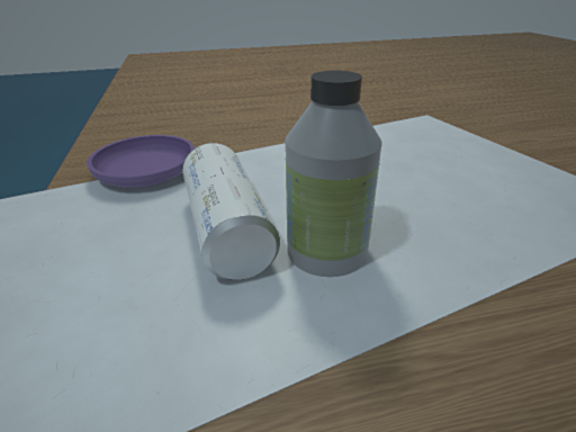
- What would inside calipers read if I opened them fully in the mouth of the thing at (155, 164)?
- ~9.9 cm.
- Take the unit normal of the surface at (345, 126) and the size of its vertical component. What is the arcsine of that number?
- ~35 degrees.
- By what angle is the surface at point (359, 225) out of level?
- ~90 degrees.
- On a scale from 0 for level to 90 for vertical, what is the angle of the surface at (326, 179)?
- ~89 degrees.
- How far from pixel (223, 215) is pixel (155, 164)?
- ~20.7 cm.
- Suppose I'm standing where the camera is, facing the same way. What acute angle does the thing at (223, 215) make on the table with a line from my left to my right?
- ~72 degrees.
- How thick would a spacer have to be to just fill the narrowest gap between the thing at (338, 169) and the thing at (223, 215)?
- ~1.0 cm.
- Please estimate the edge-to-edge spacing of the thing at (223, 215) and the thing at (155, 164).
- ~2.8 cm.
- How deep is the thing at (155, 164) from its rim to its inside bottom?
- ~1.6 cm.
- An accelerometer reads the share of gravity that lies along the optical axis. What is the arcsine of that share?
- ~33 degrees.
